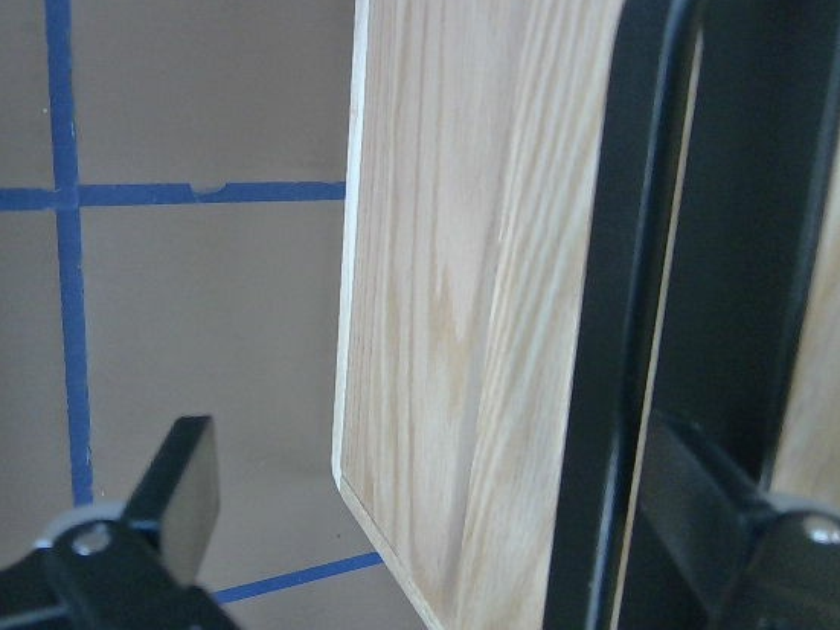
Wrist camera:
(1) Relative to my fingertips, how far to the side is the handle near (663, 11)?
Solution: 3.6 cm right
